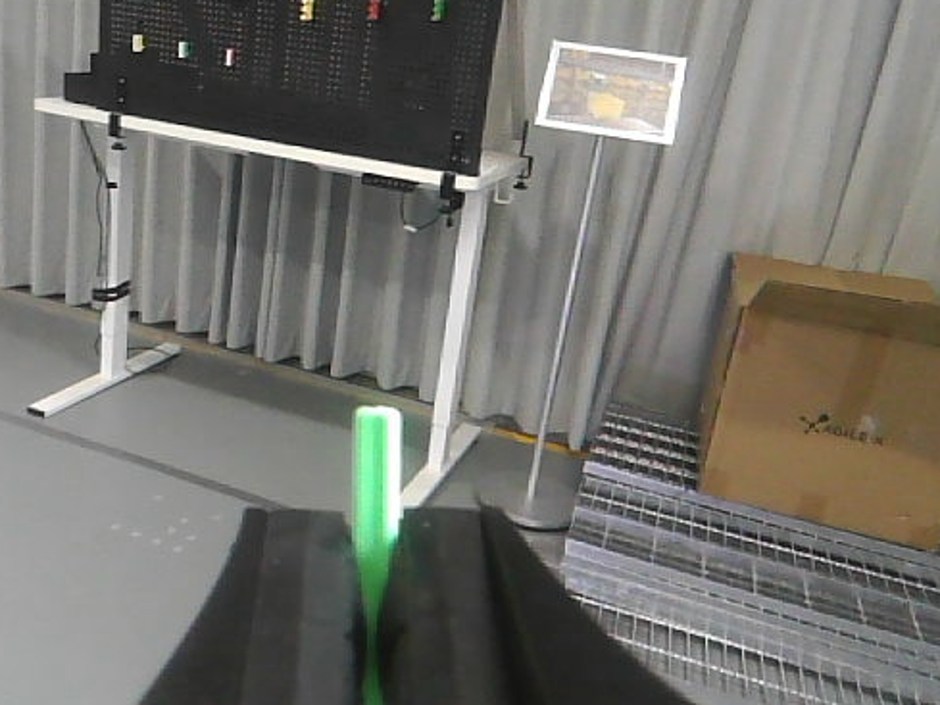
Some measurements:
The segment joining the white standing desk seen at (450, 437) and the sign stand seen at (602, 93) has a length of 1.036 m.
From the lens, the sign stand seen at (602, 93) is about 2.058 m away.
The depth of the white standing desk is 2.637 m.
